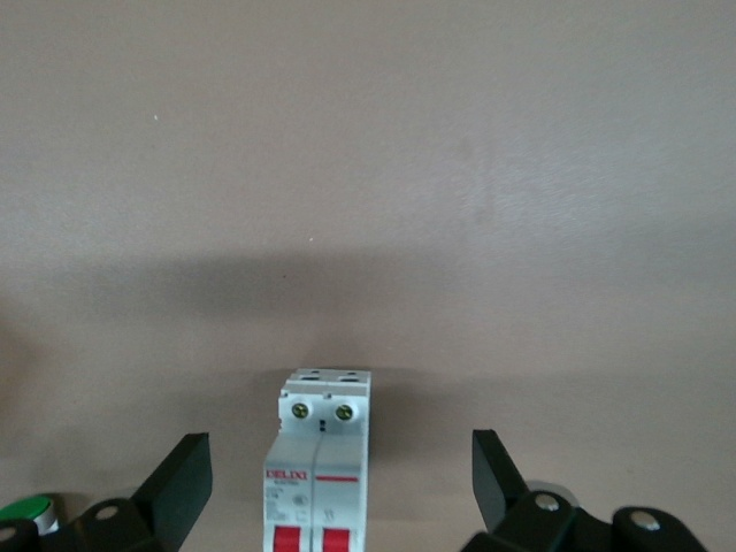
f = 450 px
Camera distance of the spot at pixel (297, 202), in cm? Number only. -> 21.3
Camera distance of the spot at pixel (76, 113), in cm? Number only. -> 21.3
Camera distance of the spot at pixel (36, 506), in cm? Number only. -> 22.4
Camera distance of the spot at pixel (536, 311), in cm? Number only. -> 21.4
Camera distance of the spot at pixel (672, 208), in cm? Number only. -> 20.7
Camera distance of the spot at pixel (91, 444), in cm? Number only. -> 22.9
